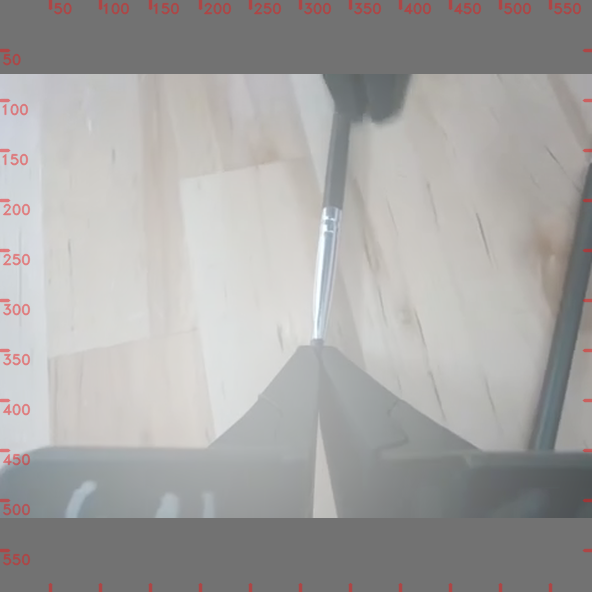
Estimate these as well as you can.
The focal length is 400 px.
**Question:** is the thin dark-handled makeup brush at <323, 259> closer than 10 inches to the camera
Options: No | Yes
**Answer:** Yes

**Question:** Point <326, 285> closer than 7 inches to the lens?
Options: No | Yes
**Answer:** Yes

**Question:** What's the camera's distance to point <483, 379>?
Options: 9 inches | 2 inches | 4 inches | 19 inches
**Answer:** 4 inches

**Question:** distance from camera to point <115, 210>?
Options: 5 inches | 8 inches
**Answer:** 5 inches

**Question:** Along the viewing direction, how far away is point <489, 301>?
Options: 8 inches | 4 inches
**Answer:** 4 inches

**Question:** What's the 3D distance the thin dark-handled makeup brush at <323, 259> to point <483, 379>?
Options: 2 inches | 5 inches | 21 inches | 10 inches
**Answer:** 2 inches

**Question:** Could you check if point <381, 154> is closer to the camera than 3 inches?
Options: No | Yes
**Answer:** No

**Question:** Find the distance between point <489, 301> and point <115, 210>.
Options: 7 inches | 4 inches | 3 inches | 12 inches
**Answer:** 4 inches

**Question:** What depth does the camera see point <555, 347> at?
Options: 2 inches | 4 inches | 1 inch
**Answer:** 4 inches

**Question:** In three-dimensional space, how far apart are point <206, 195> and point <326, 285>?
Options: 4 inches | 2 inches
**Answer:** 2 inches

